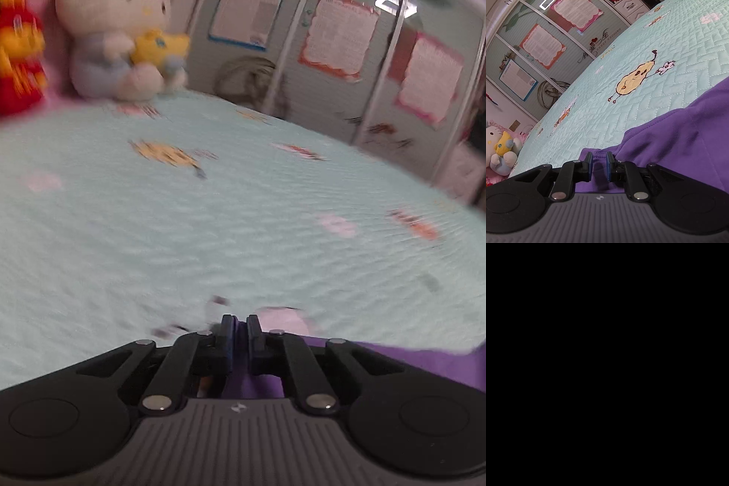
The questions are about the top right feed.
Is the distance from the camera to the bedspread at (619, 75) greater than the distance to the spot at pixel (490, 160)? Write 1 for yes and 0 for no.
0

Give the depth of the purple garment at (694, 149) relative to the camera. Use inches.
3.4 inches.

100 inches: is the spot at pixel (504, 83) farther than that from the camera? Write 1 for yes and 0 for no.
0

Are the camera and the spot at pixel (666, 36) separated by more than 6.3 inches? Write 1 for yes and 0 for no.
1

Which one is closer up, the spot at pixel (540, 54) or the spot at pixel (642, 100)?
The spot at pixel (642, 100).

what depth is the spot at pixel (595, 52) at
Use inches.
68.2 inches.

depth from camera for the spot at pixel (607, 148)
Use inches.
6.1 inches.

